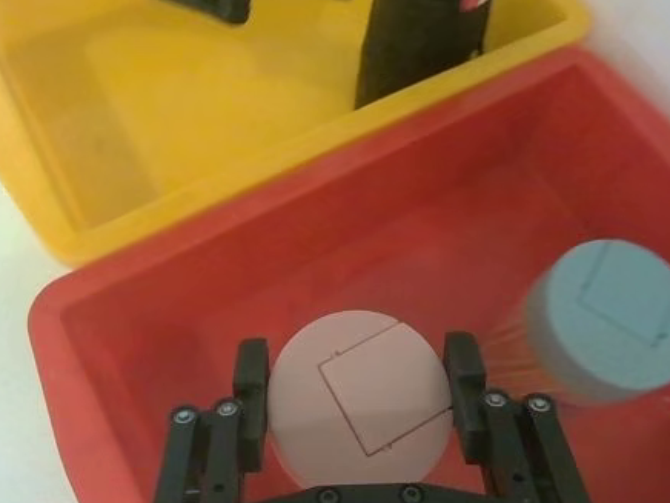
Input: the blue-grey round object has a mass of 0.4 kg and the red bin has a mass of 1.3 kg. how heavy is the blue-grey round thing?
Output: the blue-grey round object has a mass of 0.4 kg.
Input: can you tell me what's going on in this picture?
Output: a black gripper is over a red bin with a pale pink round object between its jaws and a blue-grey one nearby, and there's a yellow bin with something black in it next to that.
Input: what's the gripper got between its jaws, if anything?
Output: a pale pink round object
Input: What distance separates the grey-blue roll seen at (610, 316) from the camera? Report lengths in centimeters.
Output: 18.6 cm
Input: How far are pixel (159, 385) and the pink roll seen at (354, 402) from each other? Report lengths in centimeters.
Output: 11.1 cm
Input: Seen from the camera, which is farther off, the pink roll seen at (354, 402) or pixel (159, 385)?
Output: Pixel (159, 385)
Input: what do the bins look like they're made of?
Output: they look like they're made of plastic.
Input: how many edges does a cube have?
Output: a cube has 12 edges.
Input: Estimate the real-world distance between the grey-blue roll seen at (610, 316) and pixel (152, 363). Report lengths in centimeters.
Output: 17.3 cm
